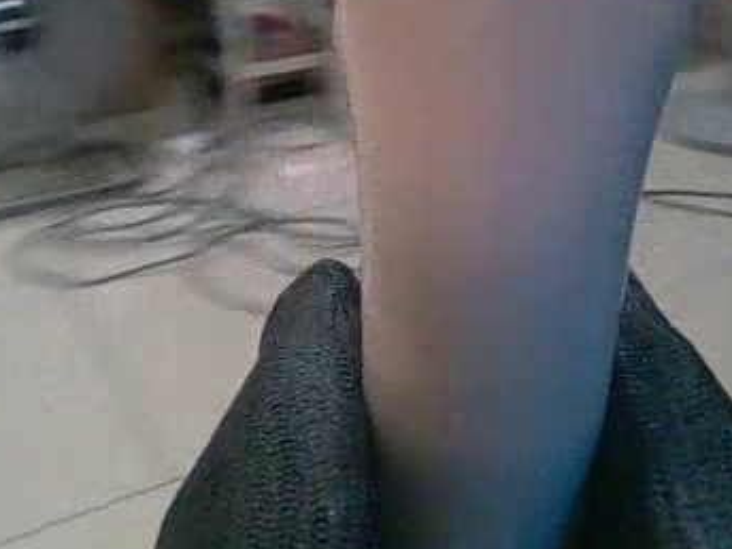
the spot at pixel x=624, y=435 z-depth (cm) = 6.9
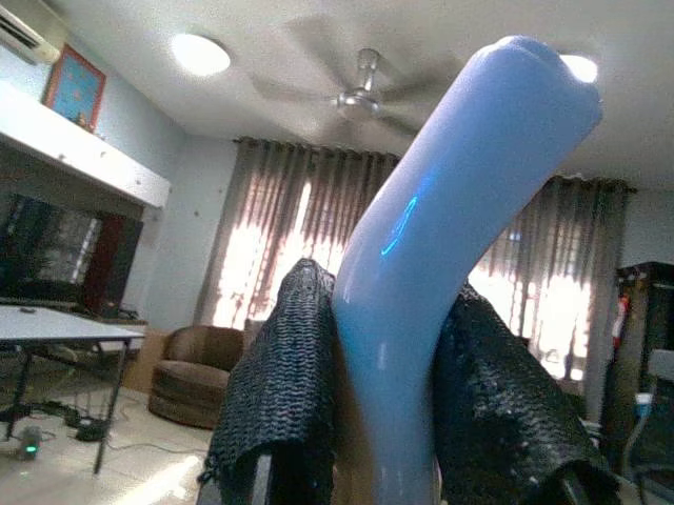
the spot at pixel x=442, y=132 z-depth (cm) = 7.4
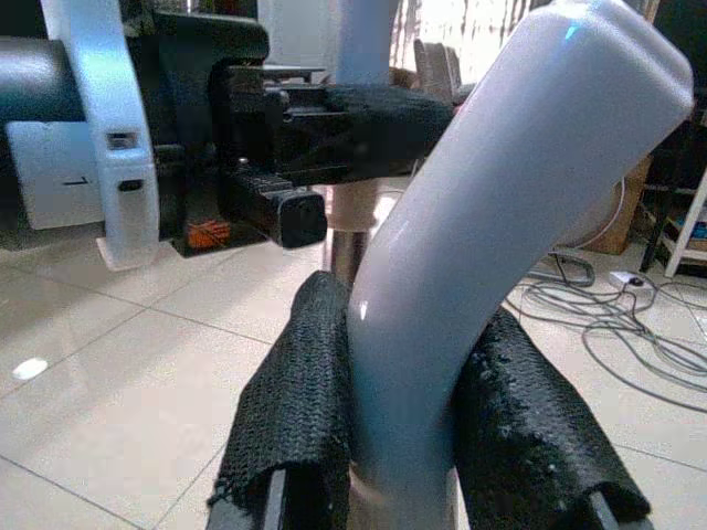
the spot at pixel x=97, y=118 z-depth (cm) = 10.8
